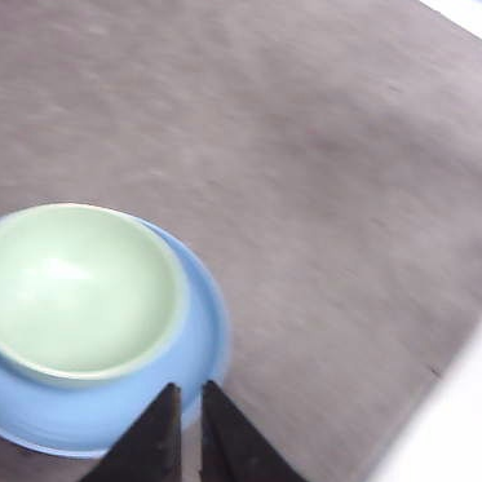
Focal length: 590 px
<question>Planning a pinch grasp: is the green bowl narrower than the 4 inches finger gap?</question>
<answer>No.</answer>
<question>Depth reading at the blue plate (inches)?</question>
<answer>~14.6 inches.</answer>
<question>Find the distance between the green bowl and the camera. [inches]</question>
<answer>~17.0 inches.</answer>
